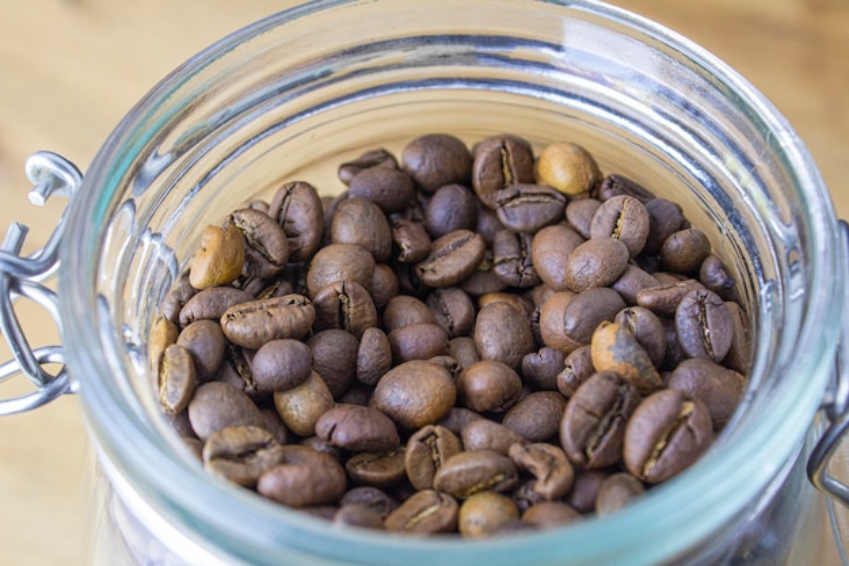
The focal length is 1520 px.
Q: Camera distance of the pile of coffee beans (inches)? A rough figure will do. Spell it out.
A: eight inches
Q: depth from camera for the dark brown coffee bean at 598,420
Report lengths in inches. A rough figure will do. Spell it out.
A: seven inches
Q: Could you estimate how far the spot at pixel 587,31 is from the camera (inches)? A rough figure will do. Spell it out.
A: nine inches
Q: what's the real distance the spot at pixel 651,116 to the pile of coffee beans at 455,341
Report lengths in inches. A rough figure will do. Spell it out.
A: two inches
